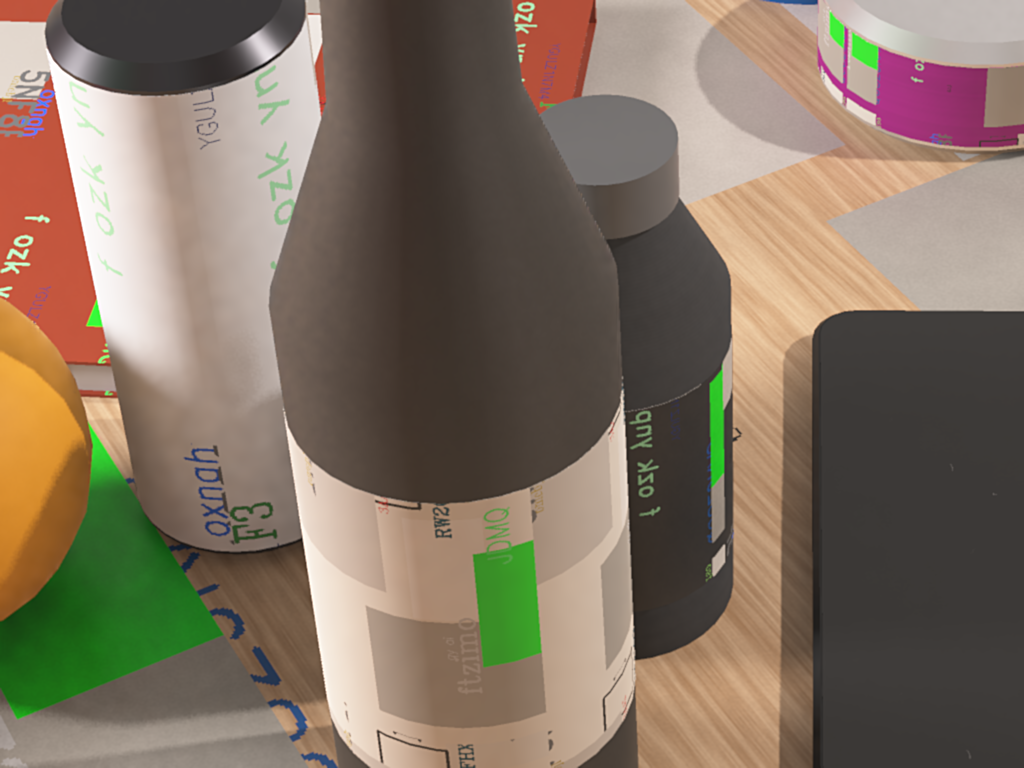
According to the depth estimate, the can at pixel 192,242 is 0.552 metres from the camera.
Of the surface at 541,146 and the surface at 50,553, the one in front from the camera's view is the surface at 541,146.
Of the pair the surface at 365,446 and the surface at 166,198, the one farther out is the surface at 166,198.
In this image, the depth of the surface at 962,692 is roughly 0.560 metres.
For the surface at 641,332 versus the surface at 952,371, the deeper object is the surface at 952,371.
